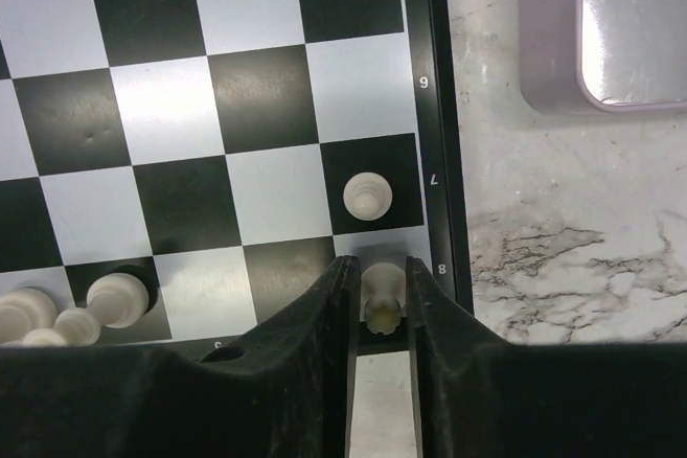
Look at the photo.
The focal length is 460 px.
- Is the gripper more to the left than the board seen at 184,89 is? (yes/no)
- no
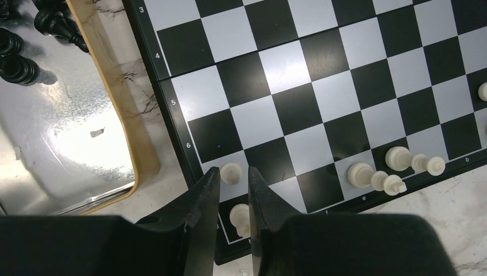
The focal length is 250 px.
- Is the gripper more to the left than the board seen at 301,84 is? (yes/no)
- yes
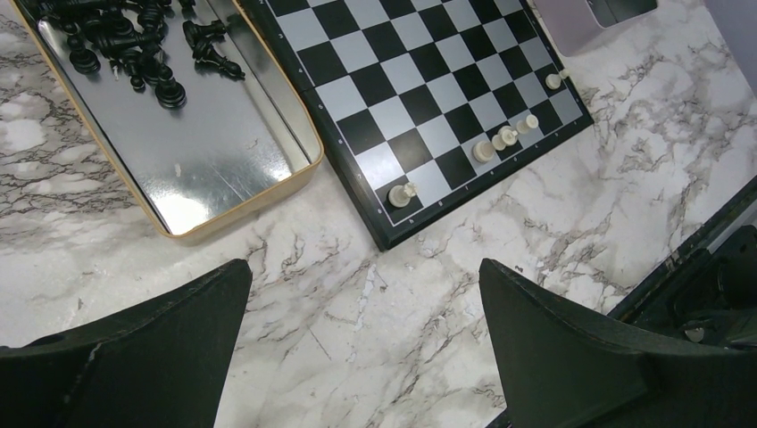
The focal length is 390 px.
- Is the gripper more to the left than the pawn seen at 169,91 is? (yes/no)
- no
